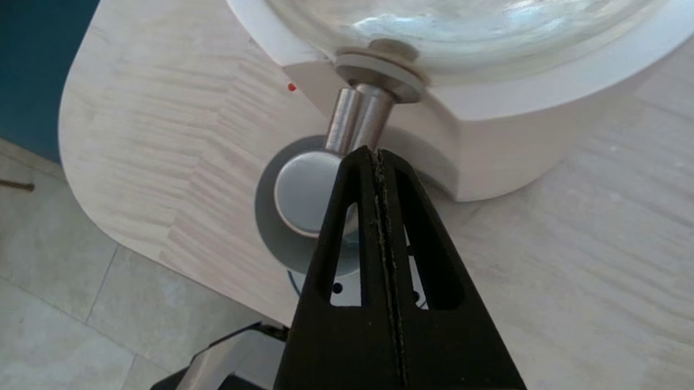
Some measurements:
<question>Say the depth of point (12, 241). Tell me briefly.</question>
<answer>Point (12, 241) is at a depth of 140.3 cm.</answer>
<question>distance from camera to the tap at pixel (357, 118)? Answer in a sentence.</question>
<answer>The tap at pixel (357, 118) is at a depth of 14.9 cm.</answer>
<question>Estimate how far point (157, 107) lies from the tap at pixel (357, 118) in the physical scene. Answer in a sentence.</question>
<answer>Point (157, 107) lies at a distance from the tap at pixel (357, 118) of about 36.5 cm.</answer>
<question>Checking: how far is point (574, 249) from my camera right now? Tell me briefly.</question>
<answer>The camera depth at point (574, 249) is 35.8 cm.</answer>
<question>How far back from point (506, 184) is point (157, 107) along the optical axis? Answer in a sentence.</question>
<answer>Seen from the camera, point (157, 107) lies further off than point (506, 184) by about 13.7 cm.</answer>
